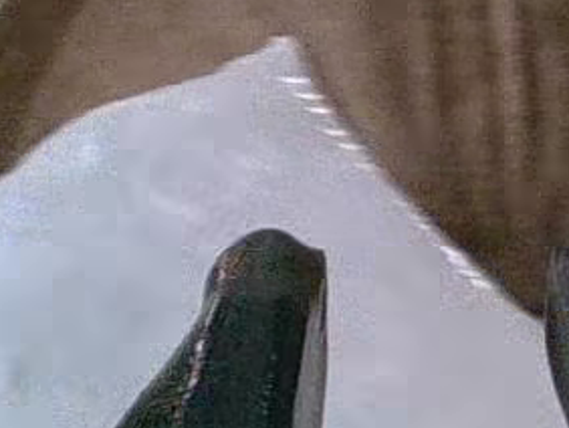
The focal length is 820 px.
Please report the distance between the lens and the surface at (283, 25).
0.483 metres

Please report the distance between the lens and the surface at (37, 382).
0.359 metres

Please report the distance between the lens and the surface at (17, 386).
0.358 metres

Please report the distance between the lens and the surface at (35, 126).
0.437 metres

Please report the distance between the lens and the surface at (426, 138).
0.517 metres

Please report the distance between the lens and the surface at (59, 243).
0.377 metres

Tell me the distance between the surface at (426, 138) and the surface at (59, 243).
0.243 metres

Along the viewing direction, how far away is the surface at (259, 265)?
0.086 metres

